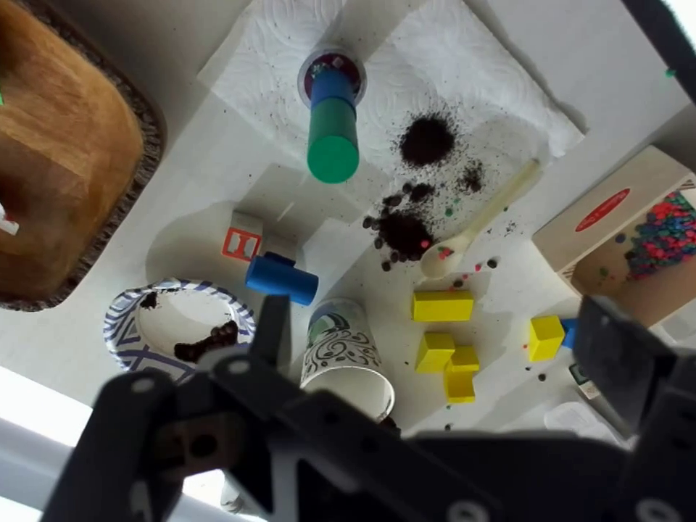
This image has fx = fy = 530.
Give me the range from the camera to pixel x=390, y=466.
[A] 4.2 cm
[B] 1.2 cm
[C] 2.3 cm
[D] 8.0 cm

[D]

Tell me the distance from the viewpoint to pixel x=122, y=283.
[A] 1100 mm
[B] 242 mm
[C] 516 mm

[C]

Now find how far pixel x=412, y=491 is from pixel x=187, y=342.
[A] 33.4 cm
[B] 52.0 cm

[B]

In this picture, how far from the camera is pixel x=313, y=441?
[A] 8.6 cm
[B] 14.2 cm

[A]

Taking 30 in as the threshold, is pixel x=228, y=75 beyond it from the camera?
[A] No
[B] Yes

[A]

